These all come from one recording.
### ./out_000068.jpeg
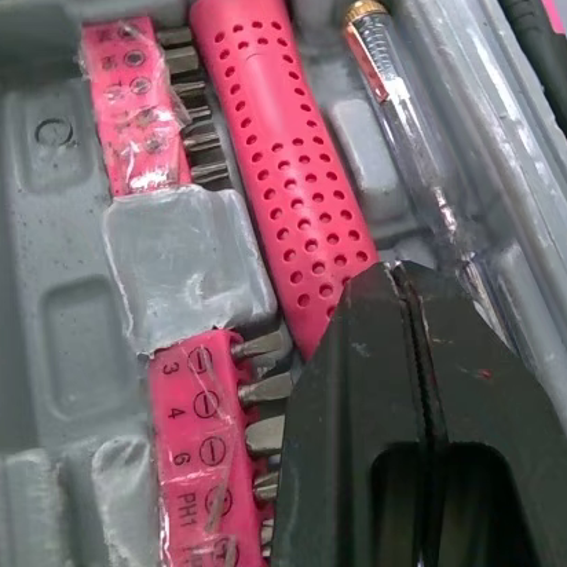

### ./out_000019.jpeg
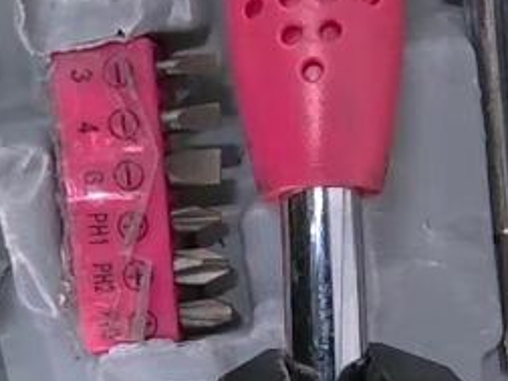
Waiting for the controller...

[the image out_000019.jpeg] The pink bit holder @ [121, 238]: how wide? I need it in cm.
1.7 cm
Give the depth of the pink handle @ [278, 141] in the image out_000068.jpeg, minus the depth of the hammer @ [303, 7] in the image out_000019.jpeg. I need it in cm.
2.1 cm
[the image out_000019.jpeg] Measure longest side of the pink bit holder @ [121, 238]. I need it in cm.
4.6 cm
